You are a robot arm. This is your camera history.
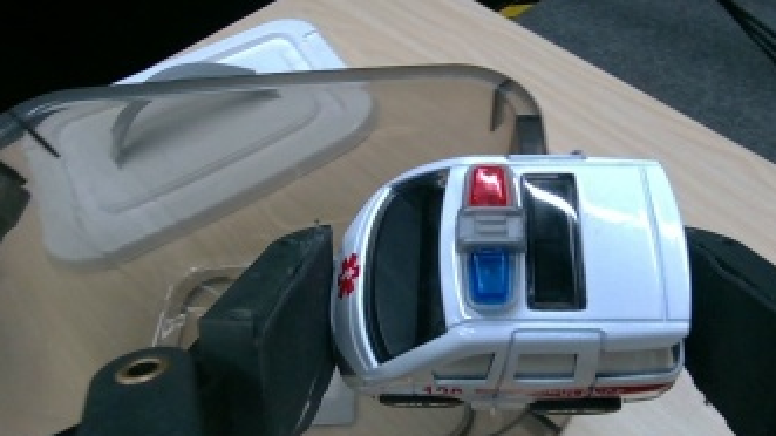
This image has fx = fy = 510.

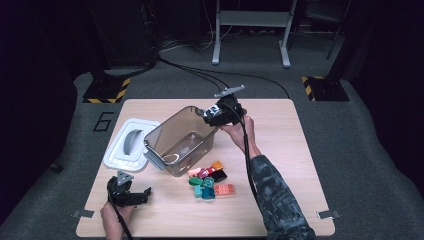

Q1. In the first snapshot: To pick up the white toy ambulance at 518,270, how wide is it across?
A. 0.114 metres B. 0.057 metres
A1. B

